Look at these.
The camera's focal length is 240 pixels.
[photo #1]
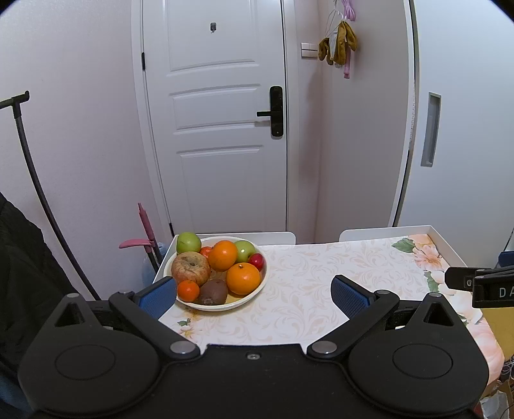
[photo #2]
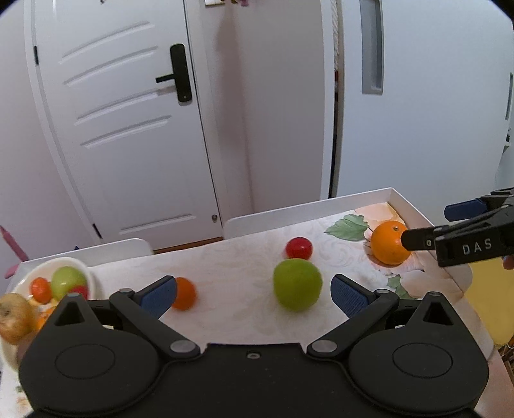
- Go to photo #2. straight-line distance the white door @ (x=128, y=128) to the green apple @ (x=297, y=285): 1086 millimeters
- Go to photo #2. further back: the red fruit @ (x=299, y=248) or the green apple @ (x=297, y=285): The red fruit
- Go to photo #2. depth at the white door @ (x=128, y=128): 949 millimeters
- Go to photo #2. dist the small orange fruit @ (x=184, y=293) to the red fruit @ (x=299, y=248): 142 millimeters
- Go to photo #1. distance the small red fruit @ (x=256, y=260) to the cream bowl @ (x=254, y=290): 62 millimeters
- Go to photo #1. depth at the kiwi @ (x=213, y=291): 373 millimeters
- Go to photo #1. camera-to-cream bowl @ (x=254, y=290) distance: 397 millimeters
